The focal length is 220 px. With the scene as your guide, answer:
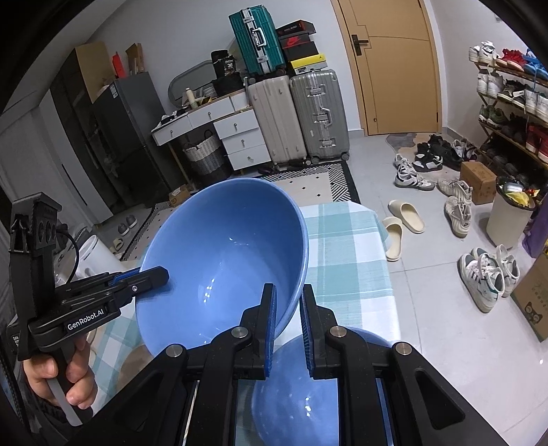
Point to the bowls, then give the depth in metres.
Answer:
(323, 398), 0.228 metres

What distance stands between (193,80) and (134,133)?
33.27 inches

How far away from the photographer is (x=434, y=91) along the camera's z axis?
62.26 inches

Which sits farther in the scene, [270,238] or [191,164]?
[191,164]

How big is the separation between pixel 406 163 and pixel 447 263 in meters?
0.938

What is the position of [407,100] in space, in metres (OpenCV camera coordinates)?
(1.456, -1.417, 1.775)

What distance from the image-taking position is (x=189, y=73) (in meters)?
1.781

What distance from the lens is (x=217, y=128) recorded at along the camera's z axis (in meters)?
1.807

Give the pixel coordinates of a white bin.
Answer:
(506, 216)

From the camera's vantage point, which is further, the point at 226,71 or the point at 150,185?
the point at 150,185

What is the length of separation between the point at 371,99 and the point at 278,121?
3.730 ft

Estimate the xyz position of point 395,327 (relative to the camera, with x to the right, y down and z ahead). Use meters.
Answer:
(0.205, 0.175, 0.288)

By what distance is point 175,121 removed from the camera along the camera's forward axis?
5.761 ft

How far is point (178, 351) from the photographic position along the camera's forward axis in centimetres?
6.6

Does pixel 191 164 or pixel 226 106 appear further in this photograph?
pixel 191 164

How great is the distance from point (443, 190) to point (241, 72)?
6.278 ft

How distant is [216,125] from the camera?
1791mm

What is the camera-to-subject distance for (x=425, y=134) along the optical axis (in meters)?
1.900

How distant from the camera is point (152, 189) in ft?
7.555
